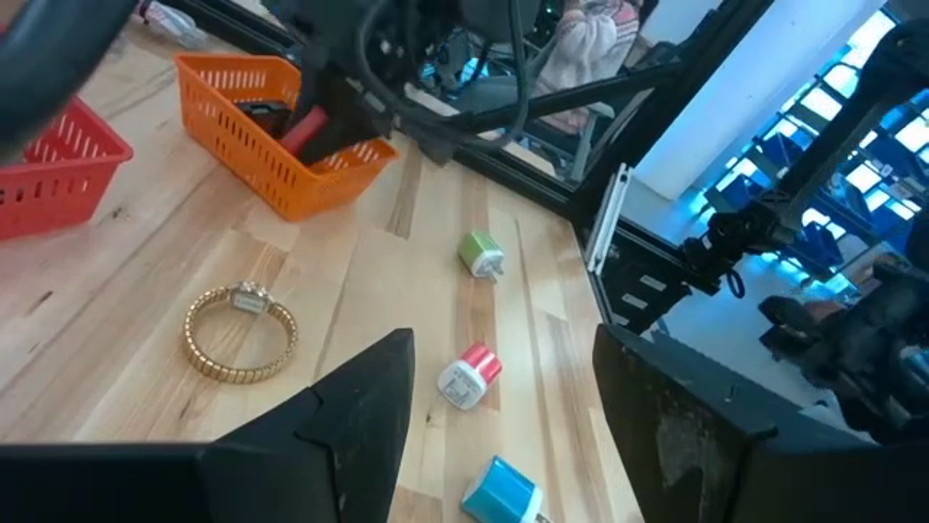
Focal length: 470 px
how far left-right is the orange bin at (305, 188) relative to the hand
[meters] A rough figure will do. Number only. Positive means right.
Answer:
-0.13
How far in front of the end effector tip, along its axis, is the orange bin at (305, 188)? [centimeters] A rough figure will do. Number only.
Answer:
24
